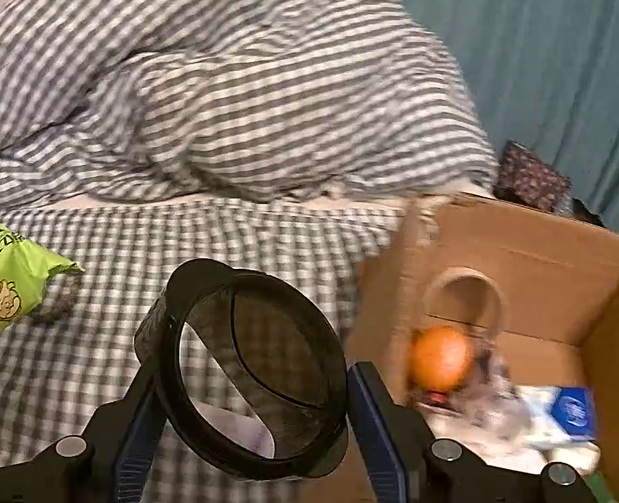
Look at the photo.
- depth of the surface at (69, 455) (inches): 2.6
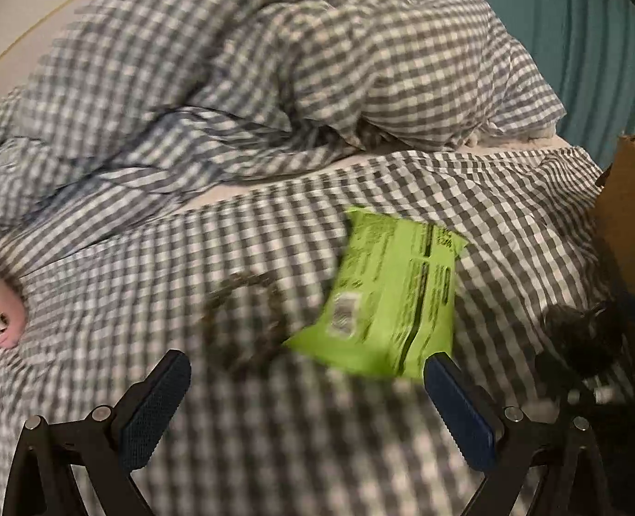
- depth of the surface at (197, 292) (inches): 8.7
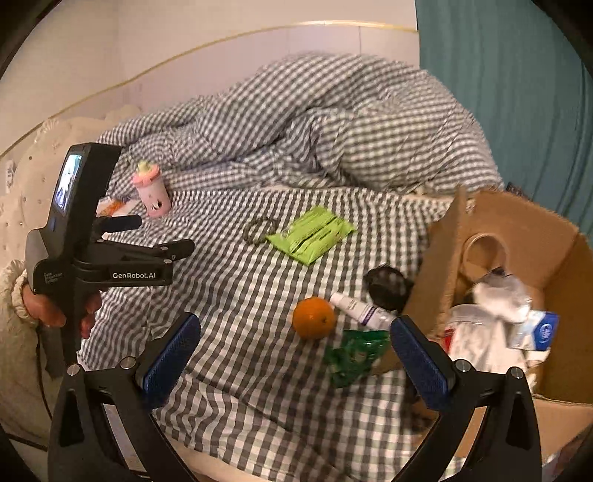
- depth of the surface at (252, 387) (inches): 9.3
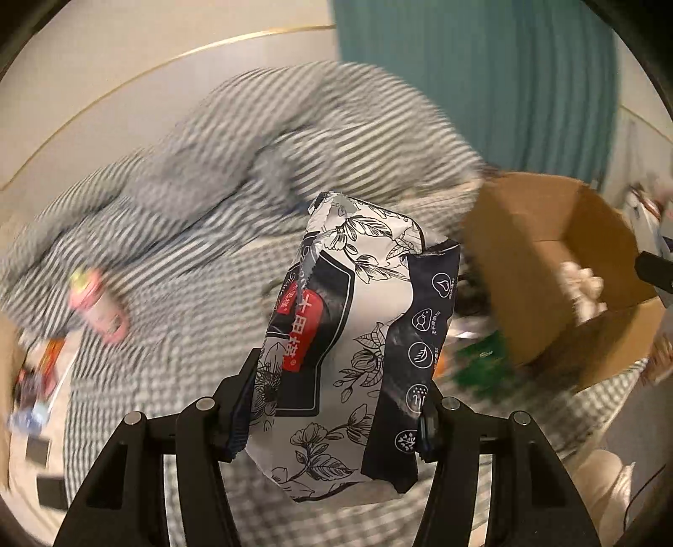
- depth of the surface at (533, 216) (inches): 14.1
